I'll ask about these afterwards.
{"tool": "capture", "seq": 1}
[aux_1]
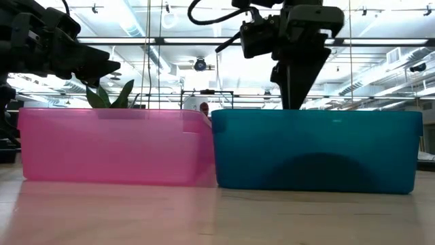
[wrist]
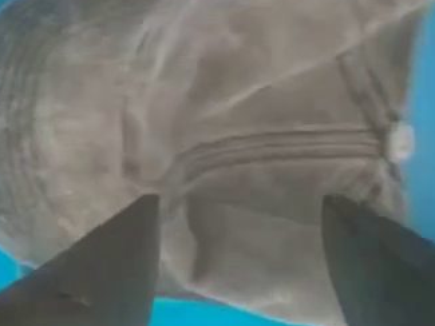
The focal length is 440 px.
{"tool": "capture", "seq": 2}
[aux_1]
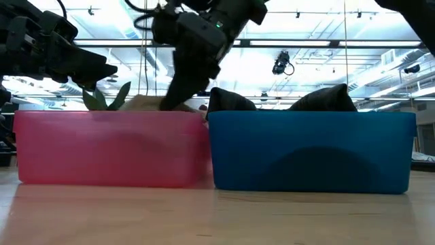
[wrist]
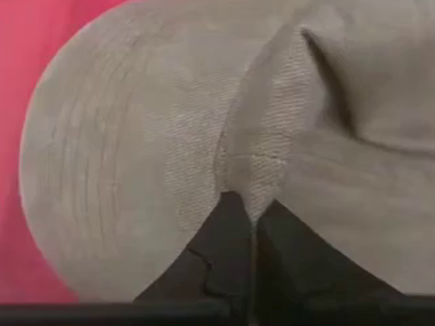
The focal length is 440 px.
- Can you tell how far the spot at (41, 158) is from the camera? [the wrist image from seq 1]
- roughly 141 mm
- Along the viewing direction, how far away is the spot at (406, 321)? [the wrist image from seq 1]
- roughly 72 mm
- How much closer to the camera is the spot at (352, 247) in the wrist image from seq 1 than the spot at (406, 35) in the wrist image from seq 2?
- 36 mm
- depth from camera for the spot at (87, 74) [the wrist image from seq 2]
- roughly 128 mm
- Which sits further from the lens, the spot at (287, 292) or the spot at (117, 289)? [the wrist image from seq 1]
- the spot at (287, 292)
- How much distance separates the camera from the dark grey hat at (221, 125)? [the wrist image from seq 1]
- roughly 119 mm
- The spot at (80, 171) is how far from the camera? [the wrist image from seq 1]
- roughly 138 mm
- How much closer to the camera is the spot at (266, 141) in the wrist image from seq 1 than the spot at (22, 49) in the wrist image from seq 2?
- 91 mm
